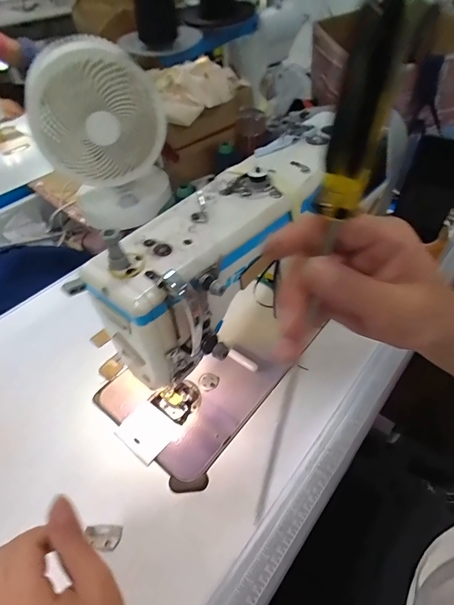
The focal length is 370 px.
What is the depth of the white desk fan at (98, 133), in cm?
67.8
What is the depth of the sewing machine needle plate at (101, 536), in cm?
36.9
